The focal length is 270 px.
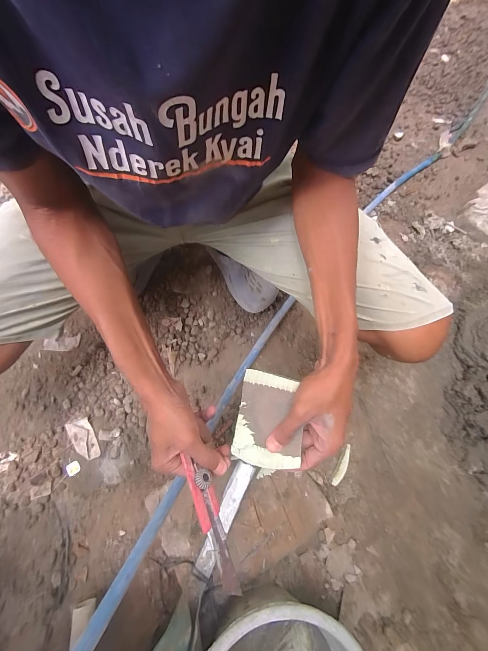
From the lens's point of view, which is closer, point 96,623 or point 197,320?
point 96,623

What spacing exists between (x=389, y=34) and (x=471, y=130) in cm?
111.6

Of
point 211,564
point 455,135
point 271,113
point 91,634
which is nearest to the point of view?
point 271,113

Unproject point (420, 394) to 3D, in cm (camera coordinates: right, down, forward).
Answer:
(40.2, 15.6, 62.2)

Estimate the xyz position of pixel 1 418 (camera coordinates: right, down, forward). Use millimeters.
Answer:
(-527, 201, 593)

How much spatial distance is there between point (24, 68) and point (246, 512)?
0.592m

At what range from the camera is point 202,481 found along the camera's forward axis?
0.318 m

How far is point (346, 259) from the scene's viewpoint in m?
0.330

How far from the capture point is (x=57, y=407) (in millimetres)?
596

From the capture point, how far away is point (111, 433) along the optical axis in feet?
1.895

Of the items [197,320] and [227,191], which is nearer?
[227,191]

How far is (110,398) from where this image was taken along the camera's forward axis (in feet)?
1.989

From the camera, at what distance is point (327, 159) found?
30.6cm

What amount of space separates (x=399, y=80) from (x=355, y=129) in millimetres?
44

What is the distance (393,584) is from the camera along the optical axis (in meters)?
0.504

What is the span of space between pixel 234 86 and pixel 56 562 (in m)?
0.794

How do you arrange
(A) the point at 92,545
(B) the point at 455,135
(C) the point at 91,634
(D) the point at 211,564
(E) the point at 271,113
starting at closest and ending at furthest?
(E) the point at 271,113 < (C) the point at 91,634 < (D) the point at 211,564 < (A) the point at 92,545 < (B) the point at 455,135

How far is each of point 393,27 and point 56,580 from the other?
89.0cm

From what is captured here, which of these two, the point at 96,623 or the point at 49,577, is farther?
the point at 49,577

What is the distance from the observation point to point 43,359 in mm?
630

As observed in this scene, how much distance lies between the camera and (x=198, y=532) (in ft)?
1.519

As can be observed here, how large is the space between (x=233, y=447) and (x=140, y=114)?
33.6 centimetres

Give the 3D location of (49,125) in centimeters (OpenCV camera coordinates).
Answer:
(-14.4, -14.8, 20.2)
